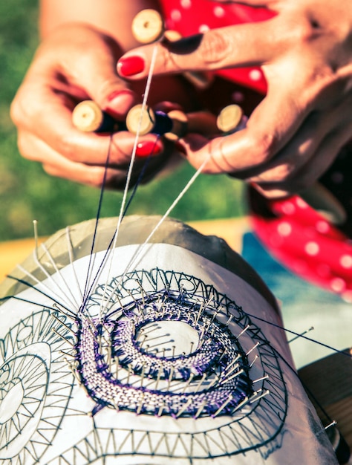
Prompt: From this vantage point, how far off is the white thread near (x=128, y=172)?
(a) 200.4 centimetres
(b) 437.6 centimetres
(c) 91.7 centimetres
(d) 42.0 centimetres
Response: d

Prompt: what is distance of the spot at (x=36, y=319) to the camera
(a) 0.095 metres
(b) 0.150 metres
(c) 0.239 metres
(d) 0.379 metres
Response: d

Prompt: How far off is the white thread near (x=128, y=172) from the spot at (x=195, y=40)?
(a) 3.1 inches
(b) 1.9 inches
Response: a

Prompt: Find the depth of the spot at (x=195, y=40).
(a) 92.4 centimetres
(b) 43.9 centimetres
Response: b

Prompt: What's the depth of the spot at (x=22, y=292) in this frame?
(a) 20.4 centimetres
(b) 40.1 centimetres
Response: b

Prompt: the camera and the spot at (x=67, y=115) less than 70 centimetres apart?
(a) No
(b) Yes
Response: b

